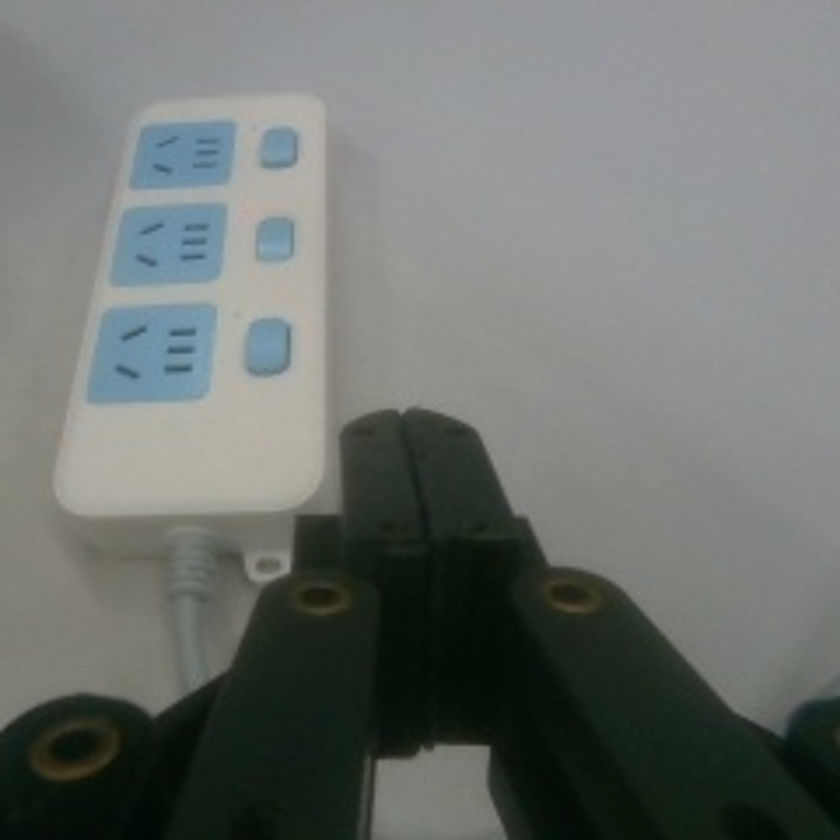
**Question:** If the white power strip gets towed away from the middle of the image, which side goes first, left or right?
**Answer:** left

**Question:** If the camera had to face away from the white power strip, which way would it rotate, right or left?
**Answer:** right

